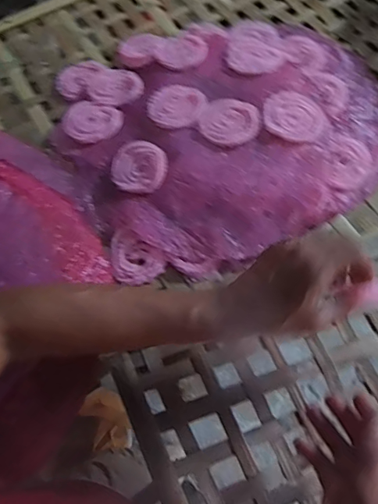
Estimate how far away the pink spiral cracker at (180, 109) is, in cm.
63.6
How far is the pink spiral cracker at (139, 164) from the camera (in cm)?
61.1
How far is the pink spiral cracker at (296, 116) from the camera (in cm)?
61.2
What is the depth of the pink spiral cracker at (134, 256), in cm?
57.6
